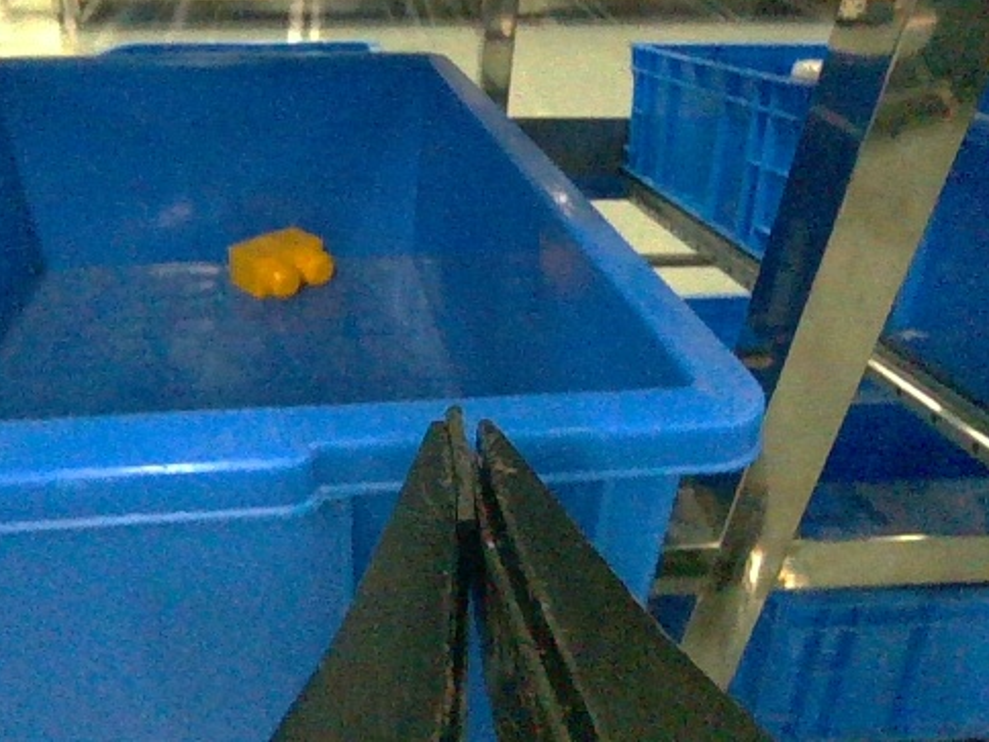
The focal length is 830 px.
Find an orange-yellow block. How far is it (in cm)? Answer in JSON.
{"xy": [276, 262], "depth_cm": 60.9}
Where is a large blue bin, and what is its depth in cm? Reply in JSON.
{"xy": [54, 487], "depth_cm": 17.7}
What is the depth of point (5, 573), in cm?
19.5
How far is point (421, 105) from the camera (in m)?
0.641
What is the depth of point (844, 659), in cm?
69.1
